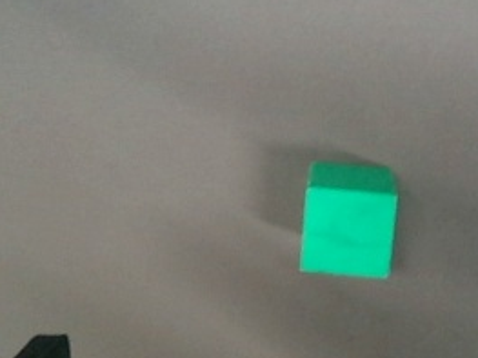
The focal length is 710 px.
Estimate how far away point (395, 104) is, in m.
0.27
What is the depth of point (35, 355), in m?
0.14
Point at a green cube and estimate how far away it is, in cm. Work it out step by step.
Position in the image: (348, 222)
Endpoints: (345, 274), (354, 162)
Apparent span = sqrt((354 - 345)^2 + (274 - 162)^2) = 112 px
Real span: about 4.2 cm
Distance = focal length * real span / apparent span = 710 * 4.2 / 112 = 26.6 cm
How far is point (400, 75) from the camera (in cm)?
26.3
